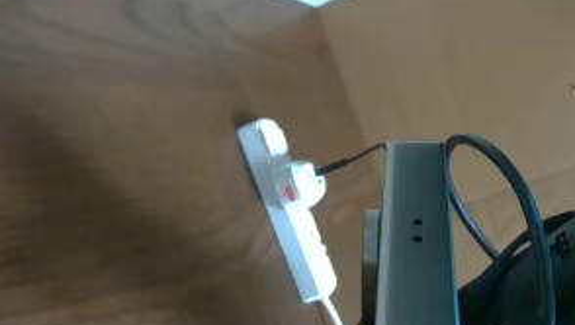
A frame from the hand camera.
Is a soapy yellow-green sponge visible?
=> no
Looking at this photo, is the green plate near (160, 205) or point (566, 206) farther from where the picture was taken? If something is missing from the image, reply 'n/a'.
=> n/a
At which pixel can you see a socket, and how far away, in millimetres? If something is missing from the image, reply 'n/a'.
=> (284, 202), 701 mm
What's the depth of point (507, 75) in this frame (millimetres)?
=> It's about 989 mm away.
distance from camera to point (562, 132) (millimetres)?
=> Its depth is about 958 mm.
